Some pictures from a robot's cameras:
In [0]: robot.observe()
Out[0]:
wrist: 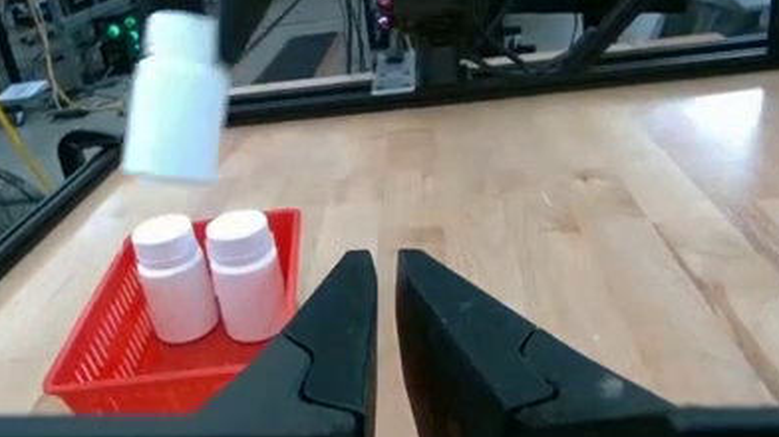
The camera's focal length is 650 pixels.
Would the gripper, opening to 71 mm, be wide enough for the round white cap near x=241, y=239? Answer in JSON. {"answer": true}
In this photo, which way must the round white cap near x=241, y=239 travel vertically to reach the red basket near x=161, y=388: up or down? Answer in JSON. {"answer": "down"}
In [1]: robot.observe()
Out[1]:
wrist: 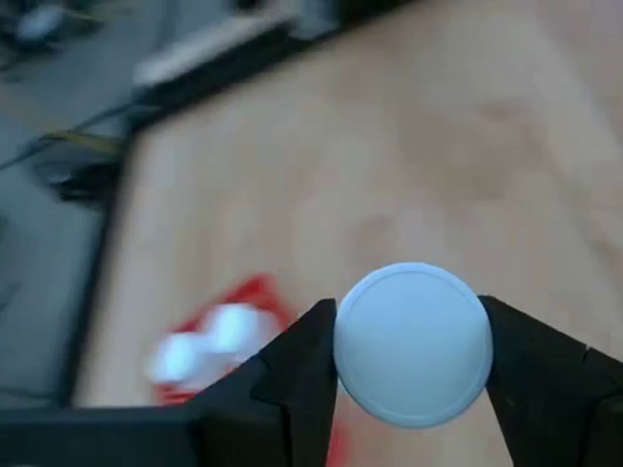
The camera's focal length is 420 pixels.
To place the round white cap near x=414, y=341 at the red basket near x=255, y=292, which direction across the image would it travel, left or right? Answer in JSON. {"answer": "left"}
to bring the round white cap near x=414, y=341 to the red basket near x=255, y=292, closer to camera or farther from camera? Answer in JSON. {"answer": "farther"}
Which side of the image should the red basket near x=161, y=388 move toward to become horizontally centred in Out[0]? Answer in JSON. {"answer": "right"}
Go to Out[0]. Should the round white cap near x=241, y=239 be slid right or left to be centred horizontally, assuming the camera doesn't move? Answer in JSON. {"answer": "right"}
